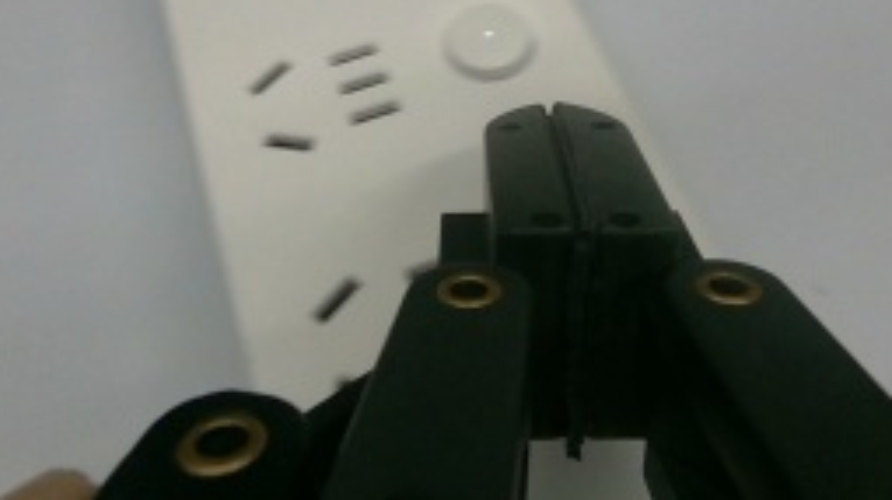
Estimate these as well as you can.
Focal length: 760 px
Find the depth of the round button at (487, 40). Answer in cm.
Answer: 13.3 centimeters.
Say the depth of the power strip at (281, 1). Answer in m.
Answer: 0.141 meters.
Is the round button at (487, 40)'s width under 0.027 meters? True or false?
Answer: True.
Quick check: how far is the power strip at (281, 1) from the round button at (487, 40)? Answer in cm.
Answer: 4.0 centimeters.
